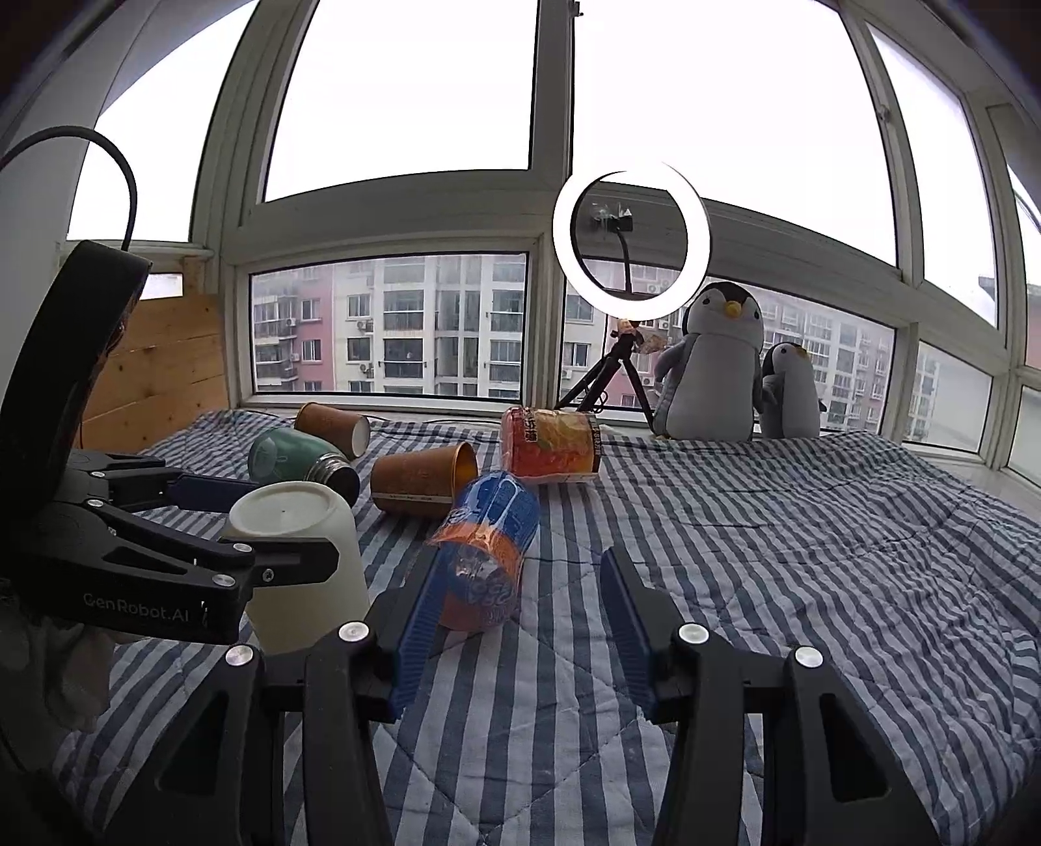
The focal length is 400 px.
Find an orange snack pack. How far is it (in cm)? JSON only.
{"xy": [547, 448], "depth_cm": 40.2}
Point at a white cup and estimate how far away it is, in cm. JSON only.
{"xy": [291, 618], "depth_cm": 14.7}
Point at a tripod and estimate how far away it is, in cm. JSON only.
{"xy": [630, 341], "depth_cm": 59.3}
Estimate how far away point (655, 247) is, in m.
0.582
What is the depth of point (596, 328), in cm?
70.6
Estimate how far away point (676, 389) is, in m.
0.641
